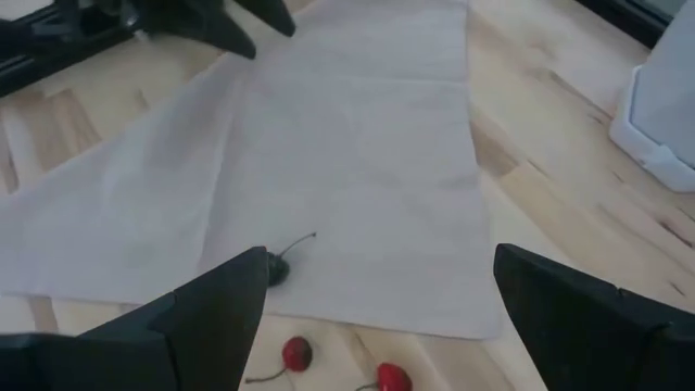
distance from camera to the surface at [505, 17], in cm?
38.1 centimetres
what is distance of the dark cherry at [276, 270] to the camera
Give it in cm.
26.4 centimetres
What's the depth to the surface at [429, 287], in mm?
263 millimetres
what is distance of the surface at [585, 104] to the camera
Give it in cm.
32.7 centimetres
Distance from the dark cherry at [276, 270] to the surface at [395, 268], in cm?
9.0 centimetres
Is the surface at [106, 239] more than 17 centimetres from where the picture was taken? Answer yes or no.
yes
